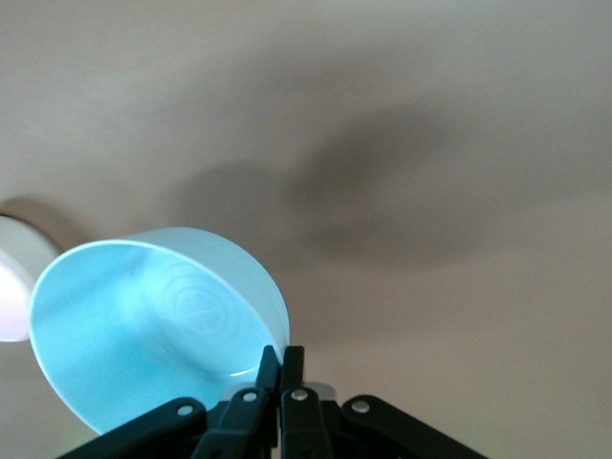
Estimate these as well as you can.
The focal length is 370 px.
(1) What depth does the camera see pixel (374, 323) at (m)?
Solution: 0.329 metres
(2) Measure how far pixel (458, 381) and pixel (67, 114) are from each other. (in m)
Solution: 0.404 metres
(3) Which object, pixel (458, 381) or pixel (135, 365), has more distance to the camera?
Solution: pixel (458, 381)
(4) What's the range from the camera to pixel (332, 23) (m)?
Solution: 0.215 metres
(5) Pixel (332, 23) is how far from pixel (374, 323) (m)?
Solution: 0.238 metres
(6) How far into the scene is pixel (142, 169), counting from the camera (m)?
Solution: 0.291 metres
